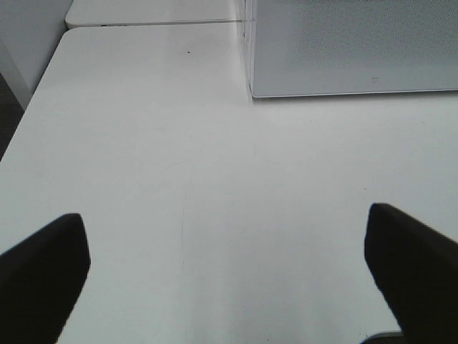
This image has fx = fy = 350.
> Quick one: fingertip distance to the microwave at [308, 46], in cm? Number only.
40
